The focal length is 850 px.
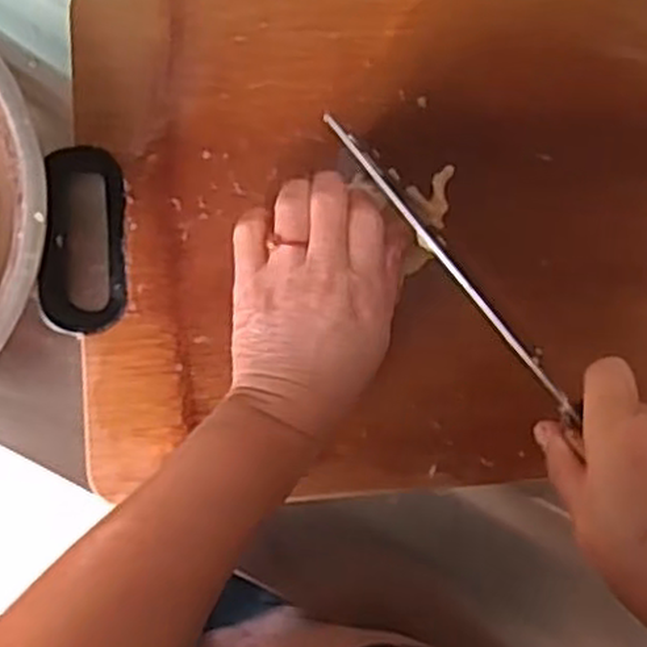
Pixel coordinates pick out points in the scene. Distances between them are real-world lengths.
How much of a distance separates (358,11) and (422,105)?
64 mm

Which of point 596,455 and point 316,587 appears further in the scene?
point 316,587

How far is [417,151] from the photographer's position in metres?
0.470

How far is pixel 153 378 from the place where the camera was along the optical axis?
470mm

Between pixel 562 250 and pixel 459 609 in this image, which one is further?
pixel 459 609

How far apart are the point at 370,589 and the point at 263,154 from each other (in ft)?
1.030

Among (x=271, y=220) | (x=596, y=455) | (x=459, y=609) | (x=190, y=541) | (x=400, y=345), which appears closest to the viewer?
(x=596, y=455)

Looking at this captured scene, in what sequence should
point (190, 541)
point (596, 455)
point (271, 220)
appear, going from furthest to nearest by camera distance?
point (271, 220)
point (190, 541)
point (596, 455)

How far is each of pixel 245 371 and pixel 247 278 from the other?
48mm

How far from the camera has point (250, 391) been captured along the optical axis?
431mm

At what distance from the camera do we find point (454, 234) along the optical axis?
474mm

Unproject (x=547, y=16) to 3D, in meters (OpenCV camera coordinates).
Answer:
(0.129, -0.177, 0.467)

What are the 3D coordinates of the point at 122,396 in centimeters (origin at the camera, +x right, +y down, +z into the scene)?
(-10.4, 3.8, 47.1)

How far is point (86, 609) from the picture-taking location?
0.361m

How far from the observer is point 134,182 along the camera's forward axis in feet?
1.535

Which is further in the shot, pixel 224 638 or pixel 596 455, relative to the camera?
pixel 224 638

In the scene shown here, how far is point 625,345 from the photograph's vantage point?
1.585ft

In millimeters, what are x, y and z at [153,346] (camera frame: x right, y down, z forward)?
(-89, 11, 471)

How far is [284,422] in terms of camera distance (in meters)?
0.419

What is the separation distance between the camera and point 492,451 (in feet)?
1.579

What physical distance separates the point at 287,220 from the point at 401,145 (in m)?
0.090

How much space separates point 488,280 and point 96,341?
0.710ft

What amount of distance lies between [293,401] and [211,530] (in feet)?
0.234
